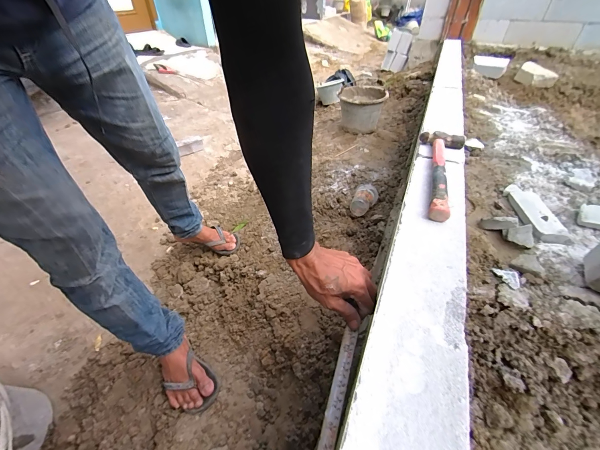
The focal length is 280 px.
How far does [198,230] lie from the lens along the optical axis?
99.6 cm

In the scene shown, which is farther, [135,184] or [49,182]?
[135,184]

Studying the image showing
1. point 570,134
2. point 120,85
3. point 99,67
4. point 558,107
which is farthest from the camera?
point 558,107

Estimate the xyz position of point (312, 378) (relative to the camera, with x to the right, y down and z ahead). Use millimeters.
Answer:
(26, 321, 580)

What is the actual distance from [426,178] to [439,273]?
0.750 feet

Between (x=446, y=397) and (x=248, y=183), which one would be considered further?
(x=248, y=183)

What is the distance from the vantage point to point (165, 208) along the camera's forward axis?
0.85 meters

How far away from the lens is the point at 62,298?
94.4 centimetres

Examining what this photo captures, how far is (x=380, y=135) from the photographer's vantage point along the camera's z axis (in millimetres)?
1515

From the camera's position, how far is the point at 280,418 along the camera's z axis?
586mm

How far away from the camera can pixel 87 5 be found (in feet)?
1.38

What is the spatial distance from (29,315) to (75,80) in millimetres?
869

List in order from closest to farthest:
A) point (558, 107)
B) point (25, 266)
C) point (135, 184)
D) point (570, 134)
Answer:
point (25, 266) → point (570, 134) → point (135, 184) → point (558, 107)

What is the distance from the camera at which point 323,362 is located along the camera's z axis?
23.30 inches

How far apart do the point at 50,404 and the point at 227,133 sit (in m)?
1.49

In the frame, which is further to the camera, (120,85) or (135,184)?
(135,184)

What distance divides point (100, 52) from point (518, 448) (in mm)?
1030

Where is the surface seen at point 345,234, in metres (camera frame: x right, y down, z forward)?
(0.151, 0.030, 0.920)

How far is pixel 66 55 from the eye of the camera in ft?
1.38

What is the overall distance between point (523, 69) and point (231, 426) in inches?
100.82

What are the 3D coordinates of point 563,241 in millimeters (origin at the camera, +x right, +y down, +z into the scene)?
(681, 42, 714)

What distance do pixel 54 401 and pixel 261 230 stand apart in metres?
0.76

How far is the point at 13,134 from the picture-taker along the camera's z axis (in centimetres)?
37.8
